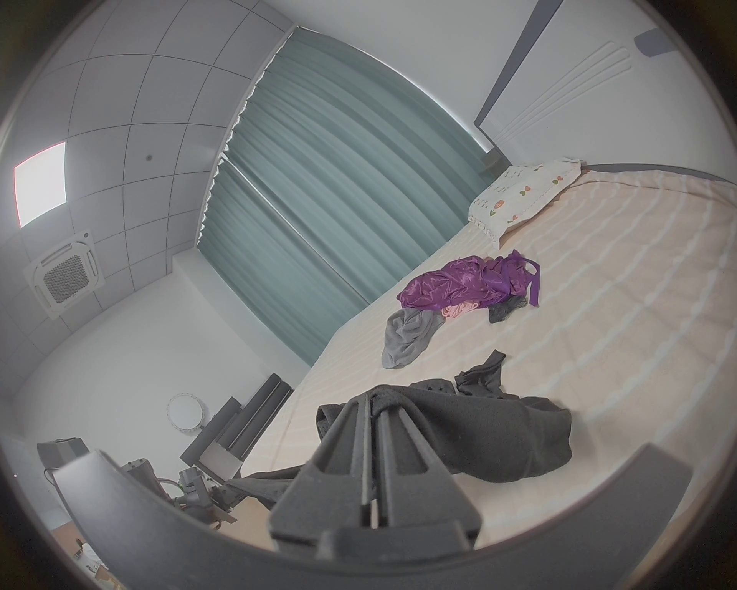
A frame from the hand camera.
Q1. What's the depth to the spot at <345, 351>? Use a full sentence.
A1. The camera's distance to the spot at <345, 351> comes out to 44.9 inches.

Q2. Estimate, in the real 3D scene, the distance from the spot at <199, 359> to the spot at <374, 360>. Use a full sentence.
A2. Between the spot at <199, 359> and the spot at <374, 360>, the distance is 110.3 inches.

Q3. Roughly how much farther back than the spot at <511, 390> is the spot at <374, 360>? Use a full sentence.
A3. The extra depth of the spot at <374, 360> over the spot at <511, 390> is 19.2 inches.

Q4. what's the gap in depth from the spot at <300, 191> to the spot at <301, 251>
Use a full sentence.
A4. The camera's distance to the spot at <301, 251> is greater than its distance to the spot at <300, 191> by 11.9 inches.

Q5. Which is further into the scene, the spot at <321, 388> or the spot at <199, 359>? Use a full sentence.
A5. Depth comparison of the spot at <321, 388> and the spot at <199, 359>: the farther is the spot at <199, 359>.

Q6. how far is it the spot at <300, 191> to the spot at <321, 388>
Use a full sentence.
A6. From the spot at <300, 191> to the spot at <321, 388> it is 67.6 inches.

